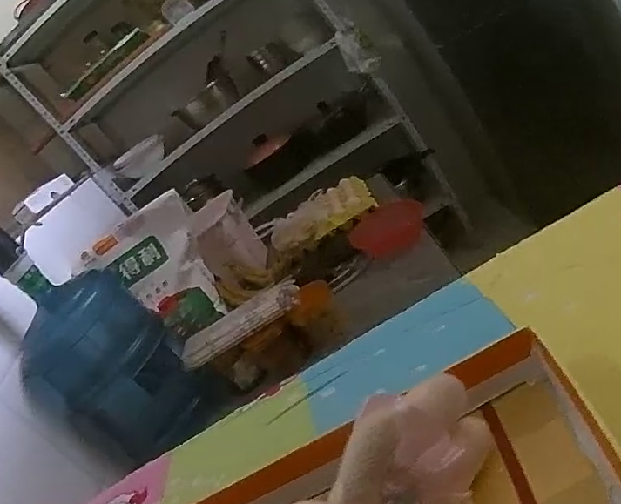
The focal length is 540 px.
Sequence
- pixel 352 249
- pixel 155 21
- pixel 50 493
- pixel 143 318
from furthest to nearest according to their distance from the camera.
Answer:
pixel 155 21
pixel 352 249
pixel 143 318
pixel 50 493

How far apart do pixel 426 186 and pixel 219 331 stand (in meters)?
1.212

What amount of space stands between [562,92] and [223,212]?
1.200m

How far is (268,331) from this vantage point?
0.971 metres

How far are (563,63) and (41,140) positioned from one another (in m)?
1.856

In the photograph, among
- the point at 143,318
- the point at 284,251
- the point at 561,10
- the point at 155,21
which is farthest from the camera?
the point at 155,21

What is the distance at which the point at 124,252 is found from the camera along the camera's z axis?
1285mm

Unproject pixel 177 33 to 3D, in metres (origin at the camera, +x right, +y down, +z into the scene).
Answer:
(-0.434, -0.801, 1.747)

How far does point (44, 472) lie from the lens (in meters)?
0.841

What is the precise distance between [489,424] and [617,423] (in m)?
0.061

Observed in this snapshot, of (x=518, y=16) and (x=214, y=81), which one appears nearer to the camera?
(x=518, y=16)

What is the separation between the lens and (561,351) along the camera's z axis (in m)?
0.243

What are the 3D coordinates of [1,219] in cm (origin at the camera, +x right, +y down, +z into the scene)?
(-93.8, -16.0, 147.3)

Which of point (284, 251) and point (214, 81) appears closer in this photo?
point (284, 251)

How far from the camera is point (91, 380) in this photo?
0.978 meters

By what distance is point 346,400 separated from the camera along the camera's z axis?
1.029 feet

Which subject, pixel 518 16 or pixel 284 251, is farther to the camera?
pixel 518 16

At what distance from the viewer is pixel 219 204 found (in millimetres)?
1474

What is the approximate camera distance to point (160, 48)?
176.7cm

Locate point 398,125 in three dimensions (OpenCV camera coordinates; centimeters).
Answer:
(32.0, -47.8, 192.6)

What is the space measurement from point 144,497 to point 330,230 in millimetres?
1040

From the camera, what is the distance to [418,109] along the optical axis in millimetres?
2059

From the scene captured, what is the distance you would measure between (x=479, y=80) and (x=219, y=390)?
1270 millimetres
